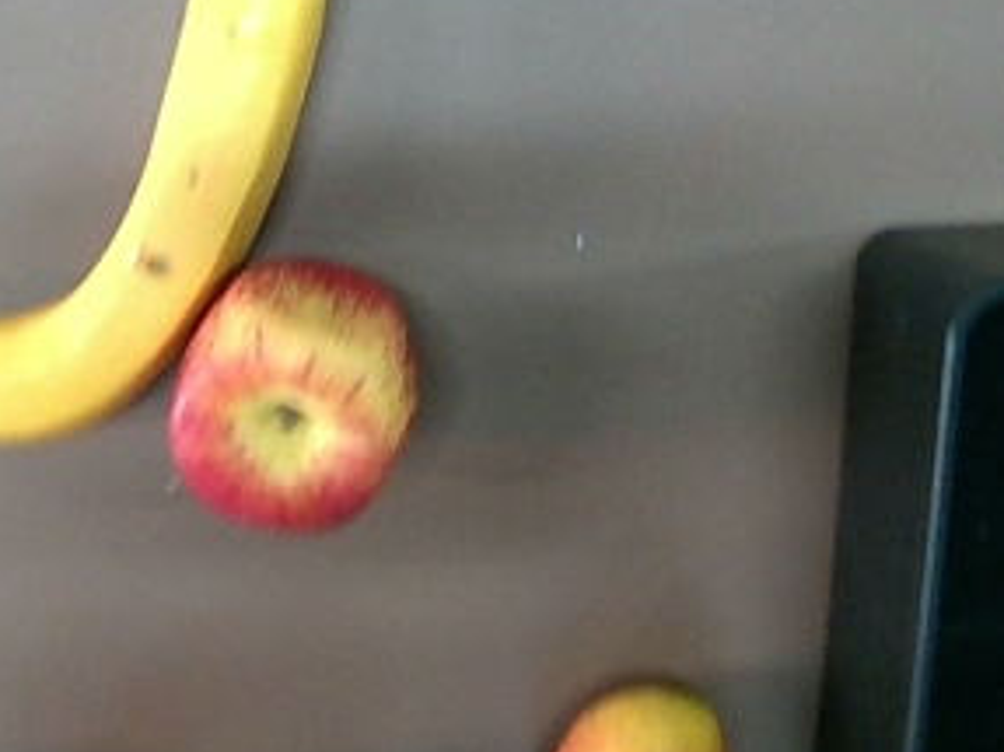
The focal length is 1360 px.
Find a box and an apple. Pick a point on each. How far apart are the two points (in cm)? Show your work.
Box: pixel (876, 575), depth ≈ 37.2 cm
Apple: pixel (292, 396), depth ≈ 35.3 cm
Difference across the image ≈ 16.7 cm
Depth difference = 37.2 − 35.3 = 1.9 cm
Straight-line distance = √(difference across the image² + depth difference²) = √(16.7² + 1.9²) = 16.8 cm
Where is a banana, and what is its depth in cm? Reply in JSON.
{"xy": [194, 194], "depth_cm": 36.2}
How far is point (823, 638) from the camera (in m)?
0.44
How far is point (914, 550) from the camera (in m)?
0.34
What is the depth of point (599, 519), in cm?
42.6
